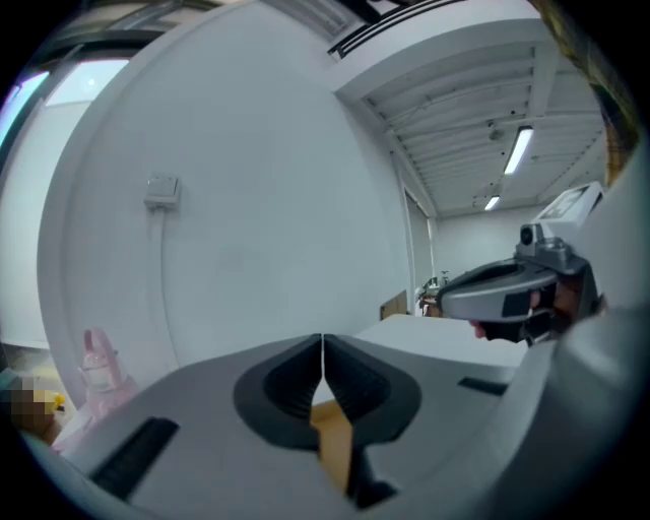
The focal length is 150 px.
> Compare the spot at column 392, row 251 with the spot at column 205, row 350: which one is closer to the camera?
spot at column 205, row 350
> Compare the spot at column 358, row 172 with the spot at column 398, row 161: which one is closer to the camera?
spot at column 358, row 172
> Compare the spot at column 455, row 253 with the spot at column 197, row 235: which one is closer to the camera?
spot at column 197, row 235
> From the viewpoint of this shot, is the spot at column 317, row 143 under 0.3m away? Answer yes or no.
no
